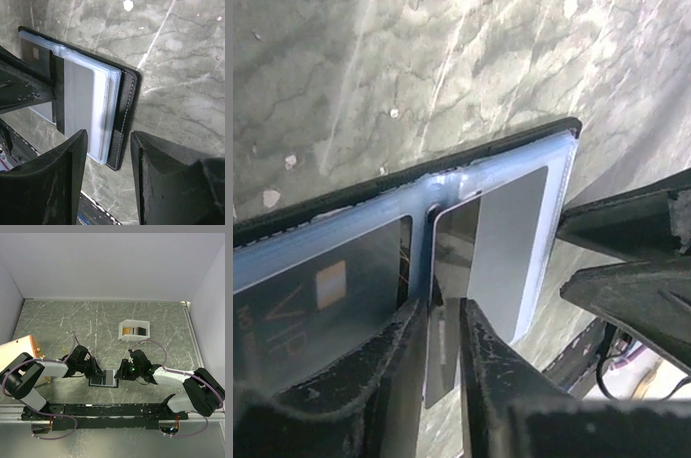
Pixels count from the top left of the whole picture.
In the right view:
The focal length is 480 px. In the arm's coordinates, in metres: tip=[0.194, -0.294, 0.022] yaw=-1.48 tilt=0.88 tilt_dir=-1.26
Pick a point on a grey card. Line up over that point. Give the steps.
Grey card: pixel (498, 248)
Going straight down, the gripper lands at: (445, 298)
Offset right in the image ≈ 0.027 m
Offset up in the image ≈ 0.004 m
Image right, in the arm's axes = (cos(yaw), sin(yaw)) = (cos(-1.48), sin(-1.48)) = (0.091, -0.996)
Image up, in the arm's axes = (-sin(yaw), cos(yaw)) = (0.996, 0.091)
Move = offset right × image right + offset up × image up = 0.027 × (0.091, -0.996) + 0.004 × (0.996, 0.091) = (0.006, -0.027) m
Target = tip + move = (0.194, -0.294) + (0.006, -0.027) = (0.200, -0.321) m
Distance to move = √(0.006² + (-0.027)²) = 0.028 m
Lined up before moving (within 0.02 m)? 0.028 ≥ 0.02, so no
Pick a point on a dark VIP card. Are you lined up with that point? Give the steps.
Dark VIP card: pixel (310, 316)
Going straight down, the gripper lands at: (445, 298)
Offset right in the image ≈ -0.044 m
Offset up in the image ≈ 0.027 m, after correcting for the viewing angle (in raw pixels, the point is below the landing spot)
Image right, in the arm's axes = (cos(yaw), sin(yaw)) = (cos(-1.48), sin(-1.48)) = (0.091, -0.996)
Image up, in the arm's axes = (-sin(yaw), cos(yaw)) = (0.996, 0.091)
Move = offset right × image right + offset up × image up = -0.044 × (0.091, -0.996) + 0.027 × (0.996, 0.091) = (0.023, 0.046) m
Target = tip + move = (0.194, -0.294) + (0.023, 0.046) = (0.217, -0.248) m
Distance to move = √(0.023² + 0.046²) = 0.051 m
Lined up (within 0.02 m)? 0.051 ≥ 0.02, so no
